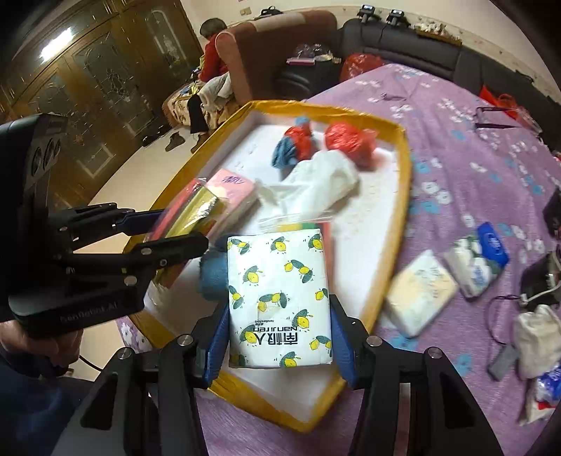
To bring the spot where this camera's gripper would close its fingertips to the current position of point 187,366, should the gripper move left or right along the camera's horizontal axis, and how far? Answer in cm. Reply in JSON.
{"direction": "left", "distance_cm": 3.4}

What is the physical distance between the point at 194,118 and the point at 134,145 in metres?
1.308

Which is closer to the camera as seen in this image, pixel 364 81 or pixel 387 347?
pixel 387 347

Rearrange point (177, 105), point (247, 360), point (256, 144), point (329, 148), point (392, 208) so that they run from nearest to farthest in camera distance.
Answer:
point (247, 360)
point (392, 208)
point (329, 148)
point (256, 144)
point (177, 105)

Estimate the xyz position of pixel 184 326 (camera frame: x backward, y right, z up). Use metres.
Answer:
(-0.178, -0.086, -0.079)

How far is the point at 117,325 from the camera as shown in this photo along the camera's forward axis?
0.197m

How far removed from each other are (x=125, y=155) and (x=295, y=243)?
3037mm

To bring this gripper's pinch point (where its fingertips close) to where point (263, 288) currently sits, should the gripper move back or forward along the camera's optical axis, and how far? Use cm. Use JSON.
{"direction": "back", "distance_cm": 2.3}

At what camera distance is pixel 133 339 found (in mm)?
180

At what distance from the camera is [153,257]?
112 millimetres

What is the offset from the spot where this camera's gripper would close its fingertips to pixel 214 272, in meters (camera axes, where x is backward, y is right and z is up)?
(-0.027, -0.048, 0.014)

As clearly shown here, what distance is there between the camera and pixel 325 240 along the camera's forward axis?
173mm

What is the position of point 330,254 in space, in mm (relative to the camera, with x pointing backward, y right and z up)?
(-173, 44, -10)

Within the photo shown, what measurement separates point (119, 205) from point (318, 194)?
7.160ft

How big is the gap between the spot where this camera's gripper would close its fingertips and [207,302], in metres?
0.089

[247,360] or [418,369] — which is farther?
[247,360]

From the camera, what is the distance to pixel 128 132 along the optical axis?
2.020 m

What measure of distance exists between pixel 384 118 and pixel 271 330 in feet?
1.152

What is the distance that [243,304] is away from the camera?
0.341 feet

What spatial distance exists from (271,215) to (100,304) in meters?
0.166

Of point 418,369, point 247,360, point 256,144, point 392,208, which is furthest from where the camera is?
point 256,144

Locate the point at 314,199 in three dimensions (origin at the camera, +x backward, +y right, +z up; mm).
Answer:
(-195, 35, 39)

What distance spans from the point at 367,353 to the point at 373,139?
0.221 m

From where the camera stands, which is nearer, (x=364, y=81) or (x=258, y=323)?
(x=258, y=323)

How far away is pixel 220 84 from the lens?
106.2 centimetres

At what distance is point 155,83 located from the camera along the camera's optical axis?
6.219 feet

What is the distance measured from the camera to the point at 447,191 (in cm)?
18.6
